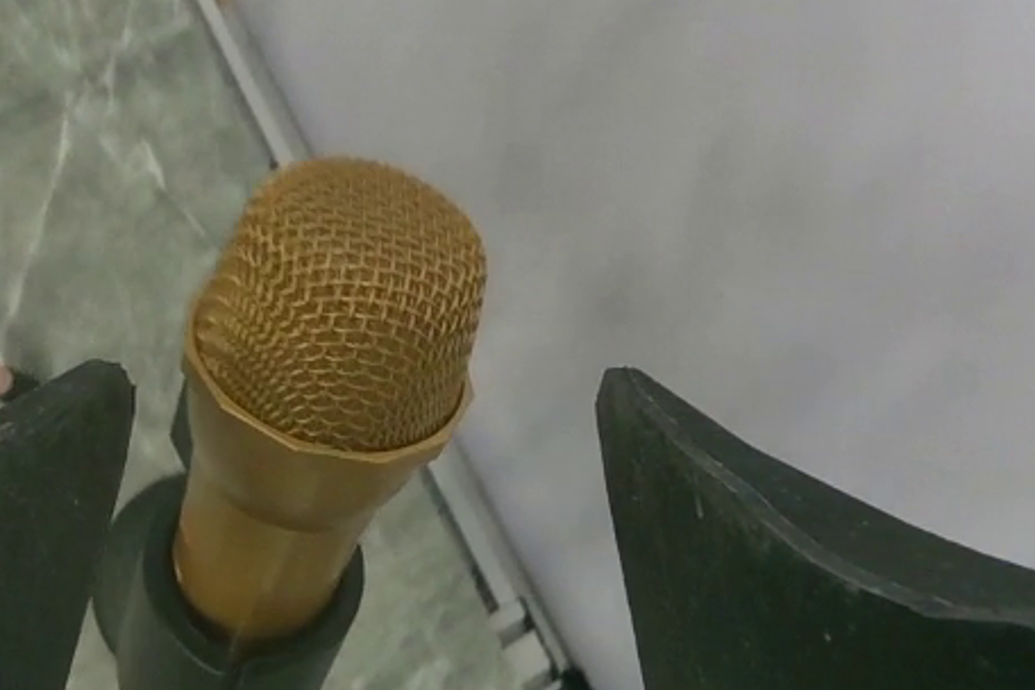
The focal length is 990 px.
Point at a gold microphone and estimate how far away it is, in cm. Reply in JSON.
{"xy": [334, 309], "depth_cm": 14.2}
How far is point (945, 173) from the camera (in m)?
0.225
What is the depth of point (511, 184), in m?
0.412
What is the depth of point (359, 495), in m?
0.161
